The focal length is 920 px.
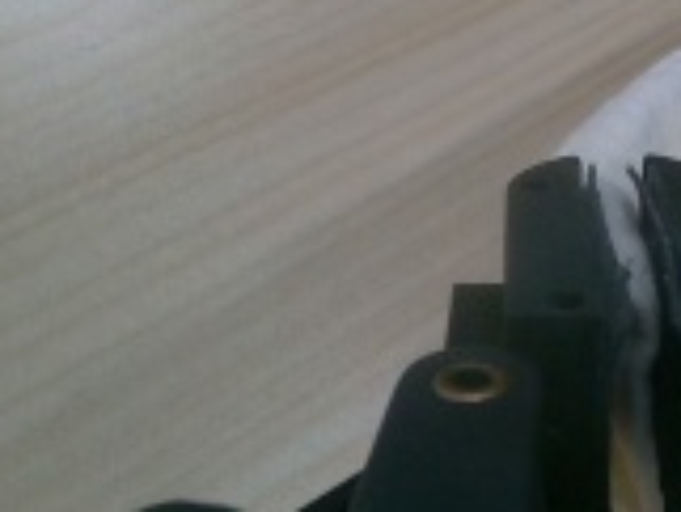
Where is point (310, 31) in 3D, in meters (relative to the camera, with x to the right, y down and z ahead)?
(-0.006, -0.045, 0.186)

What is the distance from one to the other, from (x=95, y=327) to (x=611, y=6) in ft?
0.41

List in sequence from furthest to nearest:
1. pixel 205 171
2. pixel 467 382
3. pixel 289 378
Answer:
1. pixel 205 171
2. pixel 289 378
3. pixel 467 382

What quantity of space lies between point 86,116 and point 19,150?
1.2 cm

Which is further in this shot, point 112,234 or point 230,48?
point 230,48

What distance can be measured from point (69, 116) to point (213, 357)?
55mm

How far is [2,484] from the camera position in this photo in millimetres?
136

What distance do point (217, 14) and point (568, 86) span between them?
72 millimetres

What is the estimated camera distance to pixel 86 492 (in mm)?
136

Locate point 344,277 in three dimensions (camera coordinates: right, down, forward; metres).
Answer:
(0.001, 0.003, 0.155)

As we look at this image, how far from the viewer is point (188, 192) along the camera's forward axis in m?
0.16

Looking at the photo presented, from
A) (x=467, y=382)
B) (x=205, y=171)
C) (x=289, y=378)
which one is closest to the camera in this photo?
(x=467, y=382)

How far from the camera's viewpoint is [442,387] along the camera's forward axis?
0.07 m

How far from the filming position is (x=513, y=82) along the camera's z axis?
0.596 feet

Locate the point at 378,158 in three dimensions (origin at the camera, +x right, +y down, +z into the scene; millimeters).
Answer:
(7, -18, 170)

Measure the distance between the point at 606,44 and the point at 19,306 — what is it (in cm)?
12.3

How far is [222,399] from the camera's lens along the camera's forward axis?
143mm

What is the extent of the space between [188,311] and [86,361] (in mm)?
16

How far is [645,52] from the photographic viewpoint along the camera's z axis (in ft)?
0.62

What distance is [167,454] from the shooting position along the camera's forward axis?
0.455ft

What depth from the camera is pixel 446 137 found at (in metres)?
0.17

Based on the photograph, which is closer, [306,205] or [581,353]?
[581,353]
